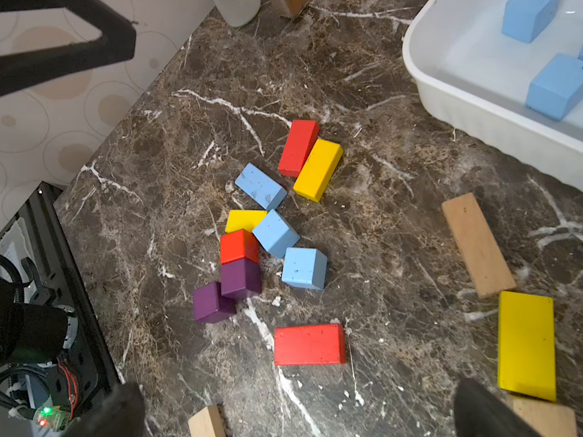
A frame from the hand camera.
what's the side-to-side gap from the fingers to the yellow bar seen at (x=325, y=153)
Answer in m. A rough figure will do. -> right by 0.03 metres
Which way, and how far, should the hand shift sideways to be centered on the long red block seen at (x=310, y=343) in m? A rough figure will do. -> right by 0.01 metres
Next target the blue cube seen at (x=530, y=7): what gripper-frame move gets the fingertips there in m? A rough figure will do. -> right by 0.20 metres, up by 0.12 metres and forward by 0.26 metres
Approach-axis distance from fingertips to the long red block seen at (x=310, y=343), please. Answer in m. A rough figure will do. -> 0.13 metres
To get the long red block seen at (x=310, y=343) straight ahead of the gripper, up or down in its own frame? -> down
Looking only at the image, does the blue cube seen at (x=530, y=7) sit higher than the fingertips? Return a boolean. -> true
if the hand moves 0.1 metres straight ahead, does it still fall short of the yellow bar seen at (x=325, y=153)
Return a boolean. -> true
